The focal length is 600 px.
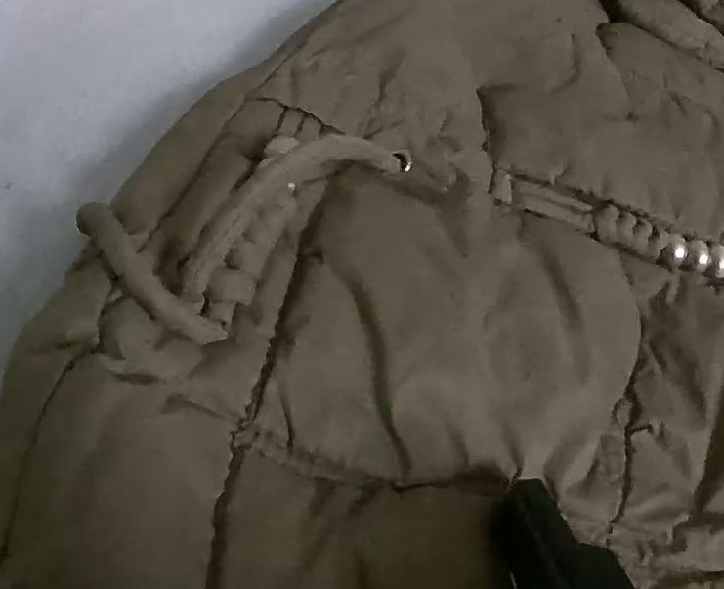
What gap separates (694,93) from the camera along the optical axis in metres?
0.226

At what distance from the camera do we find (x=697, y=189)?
7.18 inches

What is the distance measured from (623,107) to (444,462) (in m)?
0.159

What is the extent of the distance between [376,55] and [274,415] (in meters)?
0.118

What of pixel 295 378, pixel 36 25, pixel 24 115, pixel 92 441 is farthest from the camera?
pixel 36 25

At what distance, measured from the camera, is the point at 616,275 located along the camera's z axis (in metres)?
0.154

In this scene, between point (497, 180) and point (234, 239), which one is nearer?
point (234, 239)

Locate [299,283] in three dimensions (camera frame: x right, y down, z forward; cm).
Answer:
(-1.2, -0.2, 11.5)

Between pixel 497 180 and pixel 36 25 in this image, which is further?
pixel 36 25

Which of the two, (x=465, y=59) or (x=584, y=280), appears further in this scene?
(x=465, y=59)

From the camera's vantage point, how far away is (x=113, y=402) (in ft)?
0.287

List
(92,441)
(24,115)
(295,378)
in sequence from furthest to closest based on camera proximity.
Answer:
(24,115) > (295,378) > (92,441)

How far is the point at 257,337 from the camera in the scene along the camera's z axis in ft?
0.346

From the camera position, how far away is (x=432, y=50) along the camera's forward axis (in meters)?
0.183

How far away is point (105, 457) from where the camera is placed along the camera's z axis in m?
0.082

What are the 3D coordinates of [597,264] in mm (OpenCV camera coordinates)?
(63, -9, 152)

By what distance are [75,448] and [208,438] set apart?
22mm

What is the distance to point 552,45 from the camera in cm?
21.1

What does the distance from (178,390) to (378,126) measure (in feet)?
0.300

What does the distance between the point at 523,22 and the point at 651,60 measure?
0.215 feet

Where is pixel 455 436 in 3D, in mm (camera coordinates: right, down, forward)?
(18, 26, 110)

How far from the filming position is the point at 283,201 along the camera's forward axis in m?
0.124
